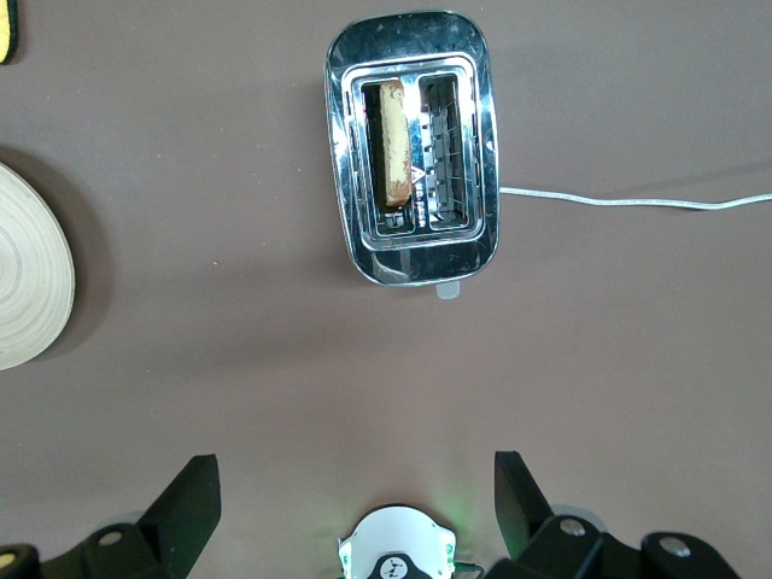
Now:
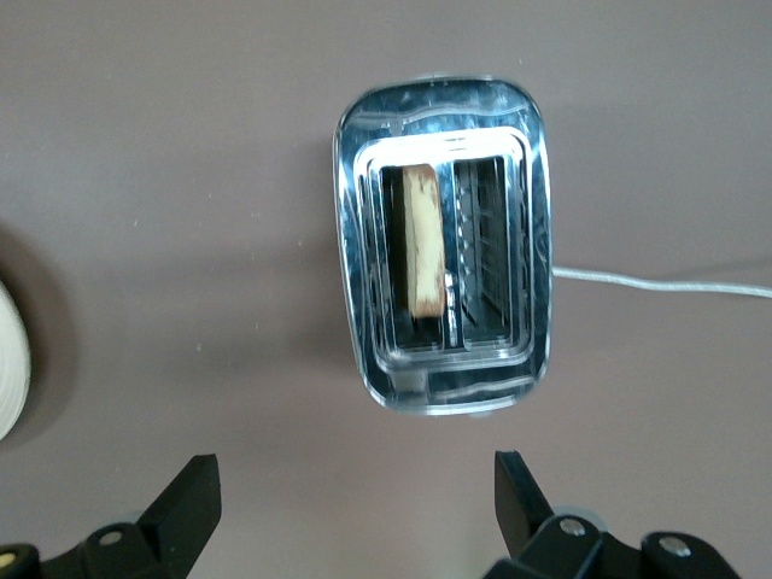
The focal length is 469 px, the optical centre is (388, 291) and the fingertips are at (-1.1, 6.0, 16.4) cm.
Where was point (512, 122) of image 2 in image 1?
[462, 45]
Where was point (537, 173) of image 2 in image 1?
[483, 86]
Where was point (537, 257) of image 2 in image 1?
[485, 154]
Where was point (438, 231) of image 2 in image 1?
[404, 126]
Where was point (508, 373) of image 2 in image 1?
[465, 249]
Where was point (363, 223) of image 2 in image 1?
[349, 130]
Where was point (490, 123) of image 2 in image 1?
[445, 47]
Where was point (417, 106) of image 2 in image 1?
[389, 34]
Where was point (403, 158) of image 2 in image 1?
[379, 76]
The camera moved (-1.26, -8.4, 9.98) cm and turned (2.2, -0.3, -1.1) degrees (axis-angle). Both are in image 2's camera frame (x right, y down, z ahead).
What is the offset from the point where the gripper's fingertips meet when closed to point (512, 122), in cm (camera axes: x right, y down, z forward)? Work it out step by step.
In image 1: (462, 45)
Lens distortion: small
Without the rotation = (462, 45) rotated by (-2.2, 0.3, 1.1) degrees = (468, 69)
Disparity in y = 69 - 122 = -53 px
Pixels from centre = 69 - 291 = -222 px
Depth = (focal length * move down - pixels from centre * move ahead) / disparity = (469 * (-8.4) - (-222) * 9.98) / (-53) = (-3939.6 - (-2215.56)) / (-53) = -1724.04 / (-53) = 32.5 cm
Right of the camera = (x - centre x) * depth / focal length = (512 - 388) * 32.5 / 469 = 8.6 cm
Down from the camera = (y - centre y) * depth / focal length = (122 - 291) * 32.5 / 469 = -11.7 cm
From the fingertips = (right, down, depth) - fingertips = (8.6, -11.7, 32.5) - (-1.1, 6.0, 16.4) = (9.7, -17.7, 16.1) cm
Between the fingers? no
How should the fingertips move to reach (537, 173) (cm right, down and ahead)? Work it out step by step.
In image 1: (483, 86)
Lens distortion: small
Without the rotation = (483, 86) rotated by (-2.2, 0.3, 1.1) degrees = (488, 109)
Disparity in y = 109 - 173 = -64 px
Pixels from centre = 109 - 291 = -182 px
Depth = (focal length * move down - pixels from centre * move ahead) / disparity = (469 * (-8.4) - (-182) * 9.98) / (-64) = (-3939.6 - (-1816.36)) / (-64) = -2123.24 / (-64) = 33.2 cm
Right of the camera = (x - centre x) * depth / focal length = (537 - 388) * 33.2 / 469 = 10.5 cm
Down from the camera = (y - centre y) * depth / focal length = (173 - 291) * 33.2 / 469 = -8.4 cm
From the fingertips = (right, down, depth) - fingertips = (10.5, -8.4, 33.2) - (-1.1, 6.0, 16.4) = (11.6, -14.4, 16.8) cm
Between the fingers? no
